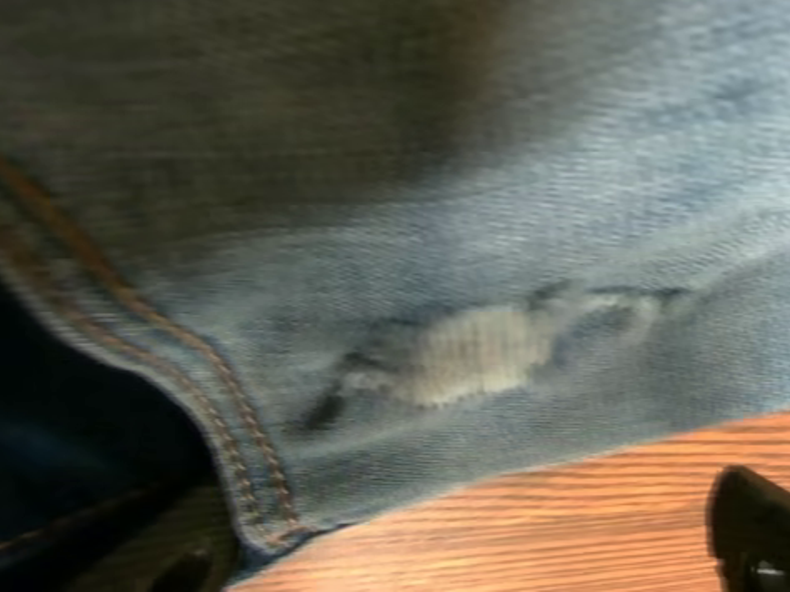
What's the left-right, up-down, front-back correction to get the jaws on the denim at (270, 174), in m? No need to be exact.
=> left by 0.03, up by 0.05, forward by 0.00
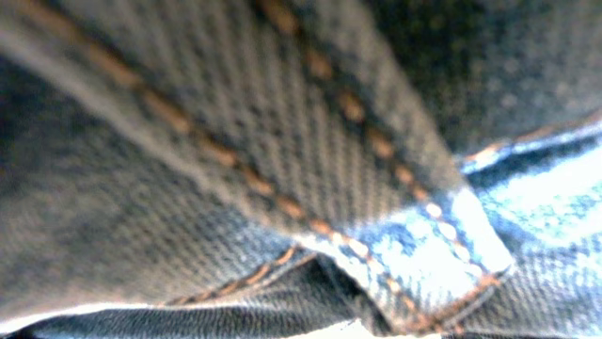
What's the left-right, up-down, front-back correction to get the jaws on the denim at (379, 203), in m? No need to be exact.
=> right by 0.02, up by 0.04, back by 0.02
